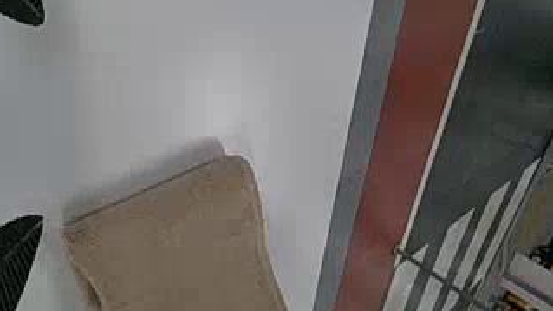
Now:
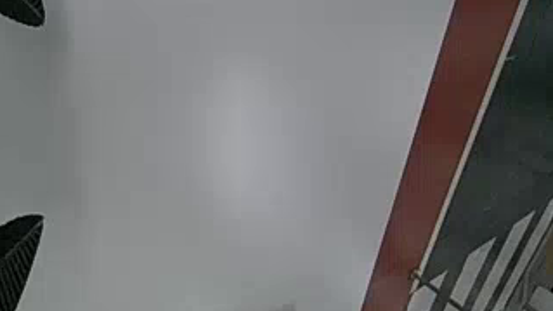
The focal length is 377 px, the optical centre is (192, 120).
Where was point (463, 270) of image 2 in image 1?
[444, 242]
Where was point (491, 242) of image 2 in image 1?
[470, 212]
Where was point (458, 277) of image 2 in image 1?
[440, 249]
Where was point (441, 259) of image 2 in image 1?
[422, 230]
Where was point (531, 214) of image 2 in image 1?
[507, 183]
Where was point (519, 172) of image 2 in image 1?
[494, 143]
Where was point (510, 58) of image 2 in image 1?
[479, 31]
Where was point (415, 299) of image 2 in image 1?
[398, 273]
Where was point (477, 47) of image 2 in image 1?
[447, 20]
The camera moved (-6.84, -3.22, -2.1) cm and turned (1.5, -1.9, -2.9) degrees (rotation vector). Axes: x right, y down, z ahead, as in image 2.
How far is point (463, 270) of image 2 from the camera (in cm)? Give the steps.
In image 1: (444, 242)
Lens distortion: small
Without the rotation = (444, 242) rotated by (-1.5, 1.9, 2.9) degrees = (458, 269)
Shift in x = 458 - 463 = -5 px, too small to triangulate
Depth by eye ≈ 367.5 cm
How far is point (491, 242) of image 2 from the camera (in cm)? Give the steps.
In image 1: (470, 212)
Lens distortion: small
Without the rotation = (470, 212) rotated by (-1.5, 1.9, 2.9) degrees = (486, 240)
Shift in x = 486 - 491 = -5 px, too small to triangulate
Depth by eye ≈ 383.2 cm
